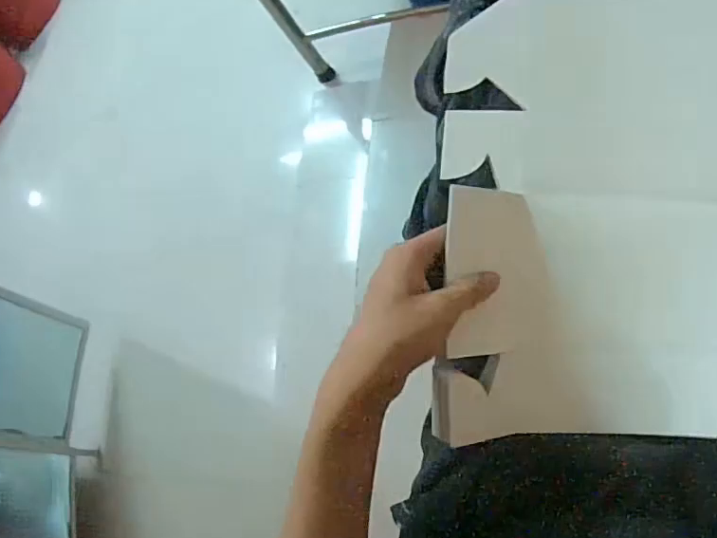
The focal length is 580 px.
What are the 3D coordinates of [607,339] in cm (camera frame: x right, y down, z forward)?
(16.6, 4.6, 36.0)

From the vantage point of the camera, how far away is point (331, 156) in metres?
1.377

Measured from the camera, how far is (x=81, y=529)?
4.449 ft

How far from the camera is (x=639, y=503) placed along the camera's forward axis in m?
0.335

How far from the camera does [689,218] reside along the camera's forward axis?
1.165ft

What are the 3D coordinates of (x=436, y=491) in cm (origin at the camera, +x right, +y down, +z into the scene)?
(5.0, 15.6, 38.9)

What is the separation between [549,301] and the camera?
0.373 metres

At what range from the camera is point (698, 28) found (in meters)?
0.348

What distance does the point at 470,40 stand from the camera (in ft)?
1.310

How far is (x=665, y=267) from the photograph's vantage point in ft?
1.169

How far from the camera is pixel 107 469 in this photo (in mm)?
1486
